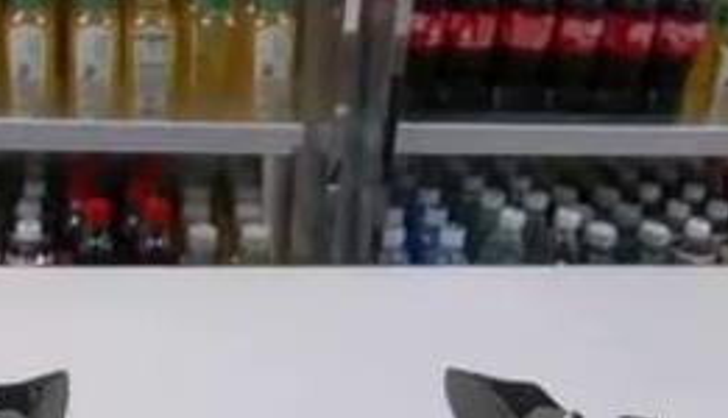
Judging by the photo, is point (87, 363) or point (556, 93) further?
point (556, 93)

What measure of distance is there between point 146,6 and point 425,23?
34.5 centimetres

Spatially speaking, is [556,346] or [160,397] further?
[556,346]

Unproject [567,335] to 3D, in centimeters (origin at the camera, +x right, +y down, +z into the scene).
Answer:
(12.2, 7.7, 59.6)

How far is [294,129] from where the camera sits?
3.677ft

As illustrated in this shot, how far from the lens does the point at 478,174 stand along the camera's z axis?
4.745ft

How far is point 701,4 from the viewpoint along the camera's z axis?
1254 millimetres

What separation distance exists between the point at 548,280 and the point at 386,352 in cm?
16.2

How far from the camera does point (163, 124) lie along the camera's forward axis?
3.524 ft

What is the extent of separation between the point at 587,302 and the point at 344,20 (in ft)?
1.628

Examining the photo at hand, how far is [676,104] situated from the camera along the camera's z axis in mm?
1313

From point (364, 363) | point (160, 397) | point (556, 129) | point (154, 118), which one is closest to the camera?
point (160, 397)

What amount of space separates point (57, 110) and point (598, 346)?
721 millimetres

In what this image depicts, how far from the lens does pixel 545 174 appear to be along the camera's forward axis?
1.507 metres

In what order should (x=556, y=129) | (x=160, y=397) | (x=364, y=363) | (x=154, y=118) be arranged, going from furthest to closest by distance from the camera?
(x=556, y=129) > (x=154, y=118) > (x=364, y=363) > (x=160, y=397)

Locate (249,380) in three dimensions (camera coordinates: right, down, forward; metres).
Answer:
(-0.064, 0.093, 0.502)

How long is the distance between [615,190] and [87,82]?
845mm

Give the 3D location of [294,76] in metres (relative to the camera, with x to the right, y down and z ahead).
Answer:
(-0.089, -0.165, 1.136)

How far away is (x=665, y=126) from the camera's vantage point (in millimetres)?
1289

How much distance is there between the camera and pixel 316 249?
1.141 metres

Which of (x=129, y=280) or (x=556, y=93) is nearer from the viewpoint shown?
(x=129, y=280)

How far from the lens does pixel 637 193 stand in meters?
1.493

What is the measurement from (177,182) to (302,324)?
805 mm
